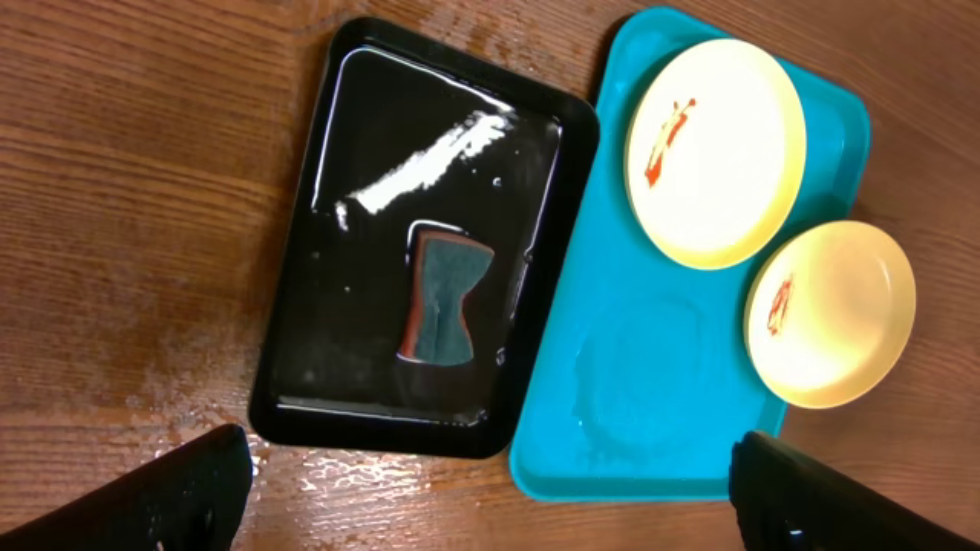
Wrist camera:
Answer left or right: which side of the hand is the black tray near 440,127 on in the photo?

Left

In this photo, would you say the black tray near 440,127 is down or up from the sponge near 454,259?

Up

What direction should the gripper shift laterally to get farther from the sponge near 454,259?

Right

